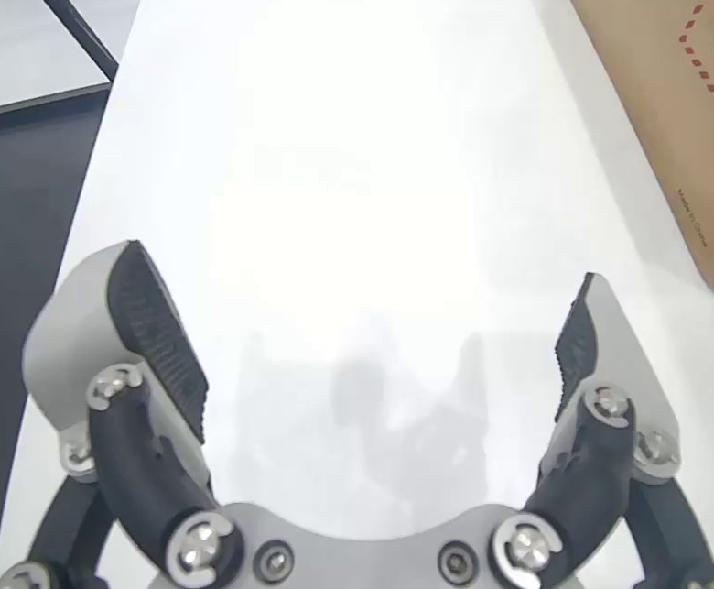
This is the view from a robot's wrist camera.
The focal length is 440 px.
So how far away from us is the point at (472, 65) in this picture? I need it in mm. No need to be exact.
292
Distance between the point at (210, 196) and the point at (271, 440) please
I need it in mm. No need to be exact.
160
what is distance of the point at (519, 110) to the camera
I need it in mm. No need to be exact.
274
